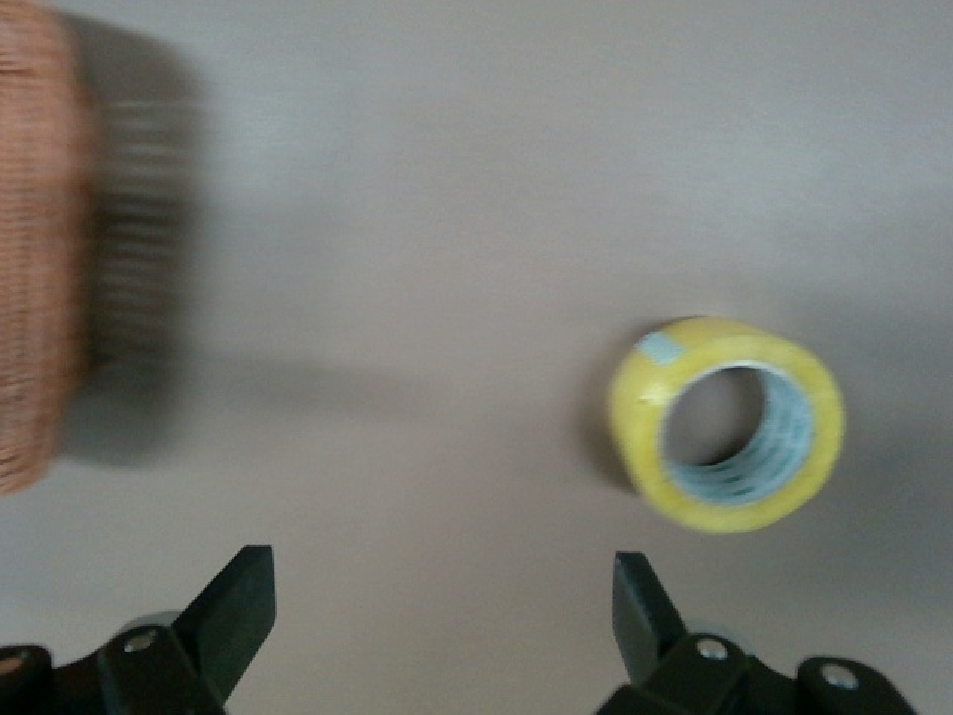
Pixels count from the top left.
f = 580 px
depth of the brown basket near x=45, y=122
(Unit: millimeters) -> 248 mm.
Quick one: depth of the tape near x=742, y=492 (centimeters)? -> 31.3 cm.
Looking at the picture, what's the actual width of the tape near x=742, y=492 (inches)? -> 4.7 in.
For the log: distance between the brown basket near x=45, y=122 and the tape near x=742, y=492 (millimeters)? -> 379 mm.
